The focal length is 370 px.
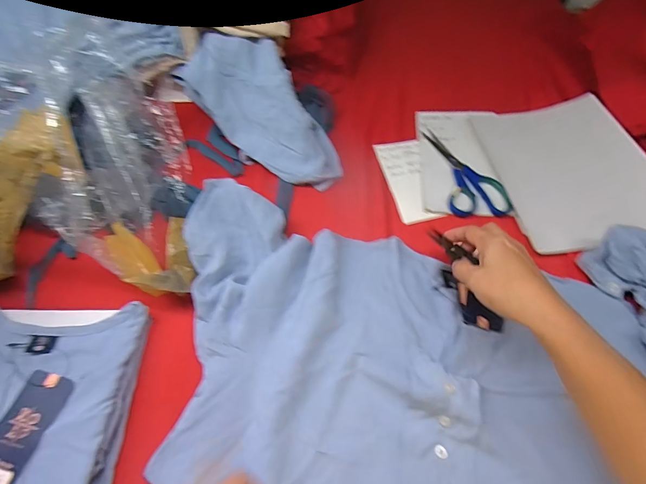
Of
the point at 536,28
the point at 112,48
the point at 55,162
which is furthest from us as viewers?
the point at 536,28

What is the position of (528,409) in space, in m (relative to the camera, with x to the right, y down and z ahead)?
(0.207, 0.169, 0.373)

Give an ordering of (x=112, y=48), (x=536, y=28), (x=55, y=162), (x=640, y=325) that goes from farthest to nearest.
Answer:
(x=536, y=28) > (x=112, y=48) > (x=640, y=325) > (x=55, y=162)

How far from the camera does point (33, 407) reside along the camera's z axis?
0.368 m

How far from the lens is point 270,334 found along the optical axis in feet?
1.357

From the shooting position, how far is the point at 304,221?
1.695 feet

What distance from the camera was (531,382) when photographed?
382mm

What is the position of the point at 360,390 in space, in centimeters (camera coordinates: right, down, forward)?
(3.9, 15.7, 39.0)

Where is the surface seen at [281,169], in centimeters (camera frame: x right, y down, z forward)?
(-6.1, -10.6, 54.0)

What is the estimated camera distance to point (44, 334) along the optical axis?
41.7cm

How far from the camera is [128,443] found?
0.383m

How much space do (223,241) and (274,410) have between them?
0.677 ft

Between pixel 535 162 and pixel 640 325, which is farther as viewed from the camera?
pixel 535 162

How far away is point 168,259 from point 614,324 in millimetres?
522

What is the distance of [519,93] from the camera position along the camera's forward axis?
63.7cm

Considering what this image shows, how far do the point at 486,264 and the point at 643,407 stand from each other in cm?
14.8

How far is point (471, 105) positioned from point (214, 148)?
440 millimetres

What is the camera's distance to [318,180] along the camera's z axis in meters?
0.536

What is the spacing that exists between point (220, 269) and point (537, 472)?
39.0cm

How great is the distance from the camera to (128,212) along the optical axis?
0.436 m

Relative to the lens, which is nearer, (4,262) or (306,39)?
(4,262)

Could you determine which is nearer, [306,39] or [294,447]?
[294,447]

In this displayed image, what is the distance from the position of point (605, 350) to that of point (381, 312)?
0.212m
